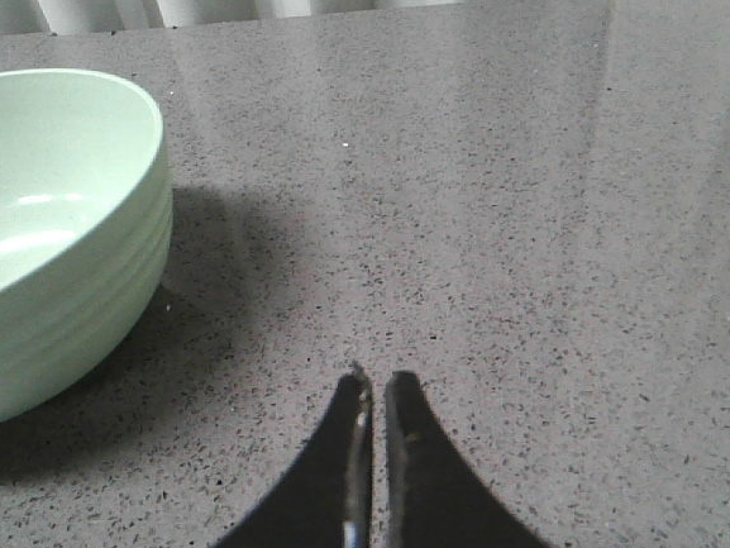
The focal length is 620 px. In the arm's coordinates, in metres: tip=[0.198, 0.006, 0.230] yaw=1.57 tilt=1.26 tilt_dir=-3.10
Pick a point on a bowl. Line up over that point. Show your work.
Bowl: at (49, 225)
Spot straight below the gripper: below the image
Offset right in the image ≈ -0.185 m
Offset up in the image ≈ 0.207 m
Image right, in the arm's axes = (cos(yaw), sin(yaw)) = (cos(1.57), sin(1.57)) = (0.001, 1.000)
Image up, in the arm's axes = (-sin(yaw), cos(yaw)) = (-1.000, 0.001)
Move = offset right × image right + offset up × image up = -0.185 × (0.001, 1.000) + 0.207 × (-1.000, 0.001) = (-0.207, -0.185) m
Target = tip + move = (0.198, 0.006) + (-0.207, -0.185) = (-0.009, -0.179) m
Distance to move = √((-0.207)² + (-0.185)²) = 0.278 m
Lined up to begin with (within 0.02 m)? 0.278 ≥ 0.02, so no
